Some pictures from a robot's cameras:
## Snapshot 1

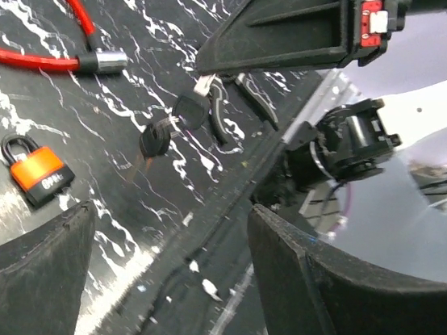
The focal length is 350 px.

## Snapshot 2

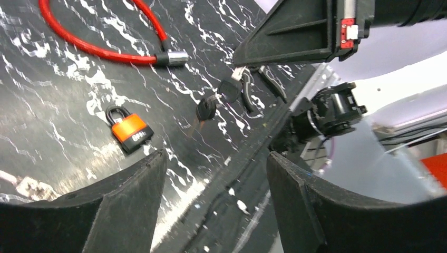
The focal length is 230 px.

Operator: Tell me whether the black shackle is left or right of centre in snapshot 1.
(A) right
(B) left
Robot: (B)
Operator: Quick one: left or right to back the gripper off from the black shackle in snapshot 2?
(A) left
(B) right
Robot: (B)
